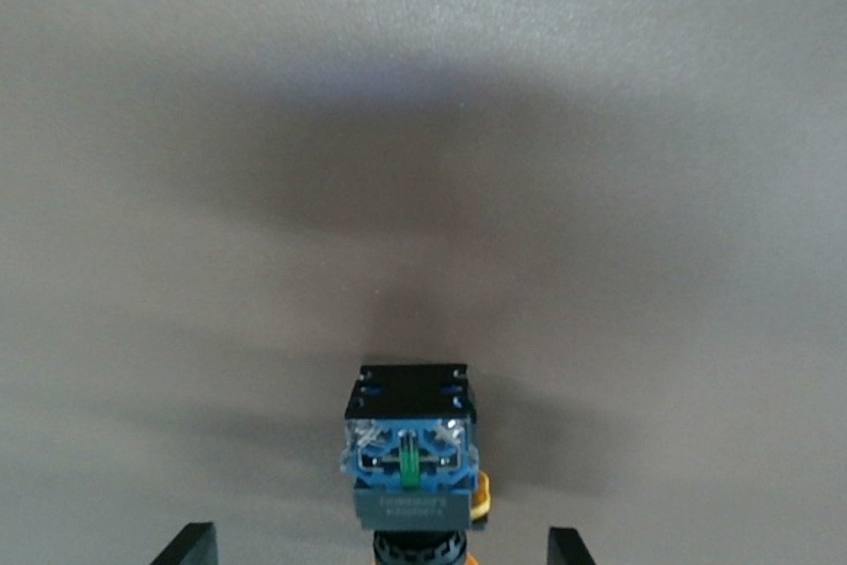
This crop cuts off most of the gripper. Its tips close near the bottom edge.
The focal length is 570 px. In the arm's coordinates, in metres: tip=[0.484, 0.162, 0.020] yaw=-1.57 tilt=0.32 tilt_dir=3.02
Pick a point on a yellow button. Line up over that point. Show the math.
Yellow button: pixel (411, 491)
Going straight down, the gripper lands at: (387, 534)
Offset right in the picture: about 0.008 m
Offset up in the picture: about 0.020 m
Picture right, in the arm's axes = (cos(yaw), sin(yaw)) = (cos(-1.57), sin(-1.57)) = (0.001, -1.000)
Picture up, in the arm's axes = (-sin(yaw), cos(yaw)) = (1.000, 0.001)
Move = offset right * picture right + offset up * picture up = 0.008 * (0.001, -1.000) + 0.020 * (1.000, 0.001) = (0.020, -0.008) m
Target = tip + move = (0.484, 0.162) + (0.020, -0.008) = (0.504, 0.154) m
Distance to move = sqrt(0.020^2 + (-0.008)^2) = 0.022 m
Lined up before moving (within 0.02 m)? 0.022 >= 0.02, so no
